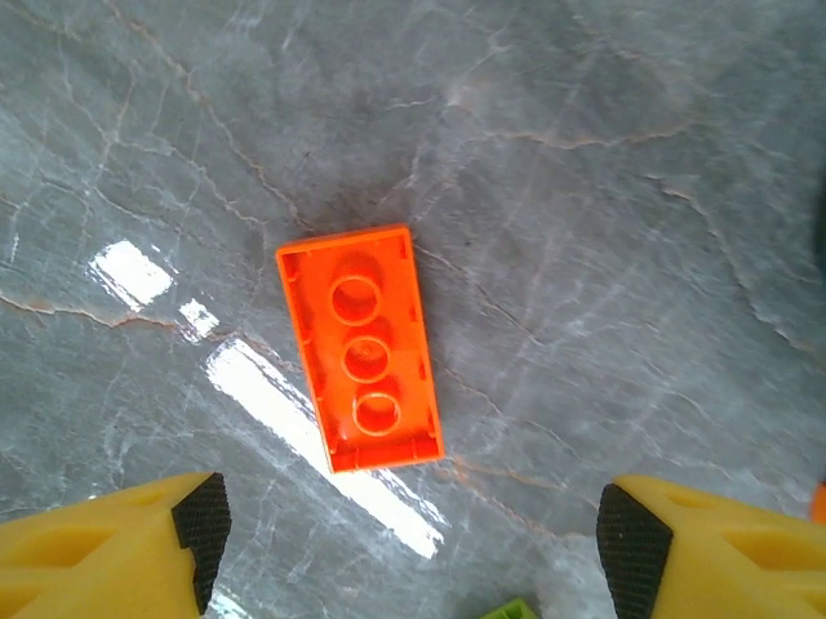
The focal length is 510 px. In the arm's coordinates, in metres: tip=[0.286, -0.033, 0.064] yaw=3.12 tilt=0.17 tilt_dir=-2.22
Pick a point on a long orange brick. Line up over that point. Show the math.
Long orange brick: at (362, 369)
Where the gripper would land: (397, 388)
Offset right in the image: about -0.009 m
Offset up in the image: about 0.006 m
Image right, in the arm's axes = (cos(yaw), sin(yaw)) = (cos(3.12), sin(3.12)) = (-1.000, 0.022)
Image up, in the arm's axes = (-sin(yaw), cos(yaw)) = (-0.022, -1.000)
Move = offset right * image right + offset up * image up = -0.009 * (-1.000, 0.022) + 0.006 * (-0.022, -1.000) = (0.009, -0.006) m
Target = tip + move = (0.286, -0.033) + (0.009, -0.006) = (0.295, -0.039) m
Distance to move = sqrt(0.009^2 + (-0.006)^2) = 0.011 m
Already lined up (within 0.02 m)? 0.011 < 0.02, so yes
